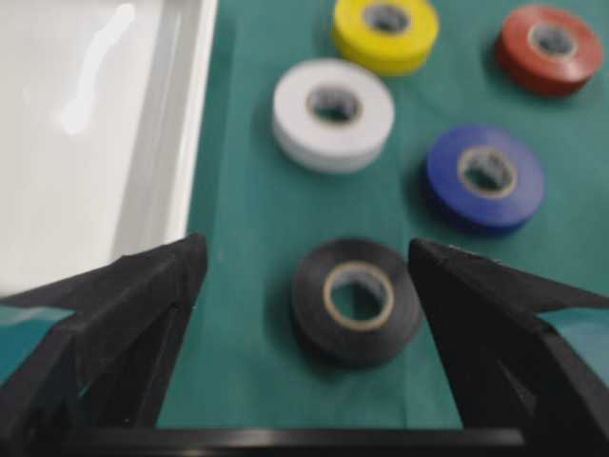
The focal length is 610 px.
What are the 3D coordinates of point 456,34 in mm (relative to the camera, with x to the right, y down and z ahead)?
(125, -146, 464)

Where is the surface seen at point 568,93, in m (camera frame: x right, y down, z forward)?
(0.200, -0.095, 0.440)

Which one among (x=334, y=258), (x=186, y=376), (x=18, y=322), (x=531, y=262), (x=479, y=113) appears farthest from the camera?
(x=479, y=113)

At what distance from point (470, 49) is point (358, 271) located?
0.746 ft

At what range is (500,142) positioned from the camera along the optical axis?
15.17 inches

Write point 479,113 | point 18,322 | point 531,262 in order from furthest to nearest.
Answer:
point 479,113 → point 531,262 → point 18,322

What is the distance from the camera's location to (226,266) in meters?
0.334

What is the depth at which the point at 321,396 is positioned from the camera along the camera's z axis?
30.4 cm

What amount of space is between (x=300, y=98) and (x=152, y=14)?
13.7cm

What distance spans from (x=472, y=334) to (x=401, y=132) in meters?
0.295

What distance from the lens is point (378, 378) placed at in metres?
0.313

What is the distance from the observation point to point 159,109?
383mm

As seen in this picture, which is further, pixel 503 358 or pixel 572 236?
pixel 572 236

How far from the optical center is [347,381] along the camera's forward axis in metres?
0.310

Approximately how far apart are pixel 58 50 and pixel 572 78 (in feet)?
1.166

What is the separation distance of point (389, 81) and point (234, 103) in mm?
113

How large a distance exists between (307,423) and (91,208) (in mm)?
165

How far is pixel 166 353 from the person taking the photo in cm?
14.5

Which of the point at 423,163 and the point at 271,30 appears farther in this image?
the point at 271,30

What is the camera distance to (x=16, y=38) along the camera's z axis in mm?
401

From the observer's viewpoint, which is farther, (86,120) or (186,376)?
(86,120)

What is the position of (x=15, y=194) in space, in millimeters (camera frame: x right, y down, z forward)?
(-155, -17, 337)

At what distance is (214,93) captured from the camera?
0.399 metres
